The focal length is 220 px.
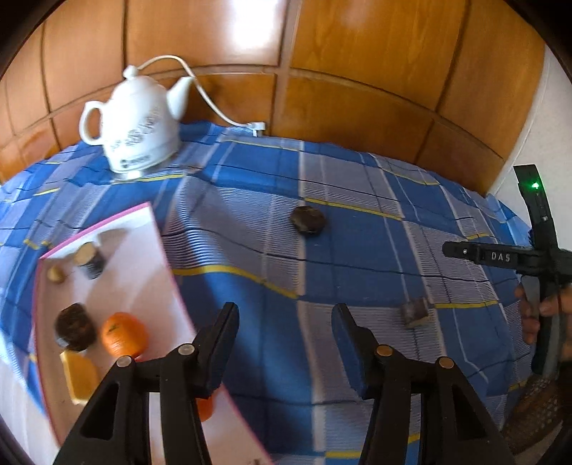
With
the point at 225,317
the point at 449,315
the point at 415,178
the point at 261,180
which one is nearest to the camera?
the point at 225,317

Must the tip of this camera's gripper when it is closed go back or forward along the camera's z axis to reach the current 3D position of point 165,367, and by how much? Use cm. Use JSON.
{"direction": "back", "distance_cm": 7.1}

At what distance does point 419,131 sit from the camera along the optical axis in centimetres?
41.6

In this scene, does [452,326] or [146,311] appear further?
[452,326]

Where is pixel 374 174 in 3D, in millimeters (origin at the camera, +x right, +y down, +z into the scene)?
(179, -149, 395)

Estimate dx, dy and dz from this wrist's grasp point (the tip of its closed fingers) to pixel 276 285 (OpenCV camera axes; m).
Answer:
(-0.008, 0.000, 0.080)

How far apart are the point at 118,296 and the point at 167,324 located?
2.72 inches

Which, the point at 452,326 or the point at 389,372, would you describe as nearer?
the point at 389,372

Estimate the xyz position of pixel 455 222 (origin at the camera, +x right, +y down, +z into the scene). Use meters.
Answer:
(0.358, -0.056, 0.355)

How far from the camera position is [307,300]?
211mm

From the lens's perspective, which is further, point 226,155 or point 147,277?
point 226,155

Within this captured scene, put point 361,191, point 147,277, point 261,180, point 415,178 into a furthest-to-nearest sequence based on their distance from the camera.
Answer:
point 415,178
point 361,191
point 261,180
point 147,277

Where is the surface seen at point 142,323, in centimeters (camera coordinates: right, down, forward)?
(-13.1, 6.8, 16.5)

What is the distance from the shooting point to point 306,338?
172mm

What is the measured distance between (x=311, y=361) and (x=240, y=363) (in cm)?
5.4

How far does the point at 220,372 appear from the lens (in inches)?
2.79

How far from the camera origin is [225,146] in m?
0.378

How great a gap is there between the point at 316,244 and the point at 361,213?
0.105 m

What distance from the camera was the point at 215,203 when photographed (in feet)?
0.885

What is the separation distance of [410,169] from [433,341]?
16.63 inches

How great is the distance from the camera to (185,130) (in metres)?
0.420

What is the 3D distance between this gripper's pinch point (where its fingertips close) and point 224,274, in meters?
0.078

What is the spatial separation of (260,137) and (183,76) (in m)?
0.240

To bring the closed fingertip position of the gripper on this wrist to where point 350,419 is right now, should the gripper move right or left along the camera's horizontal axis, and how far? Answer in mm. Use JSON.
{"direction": "right", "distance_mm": 47}

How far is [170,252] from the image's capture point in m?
0.217

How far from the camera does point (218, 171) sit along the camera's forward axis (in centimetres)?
31.7

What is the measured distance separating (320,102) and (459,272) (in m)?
0.427
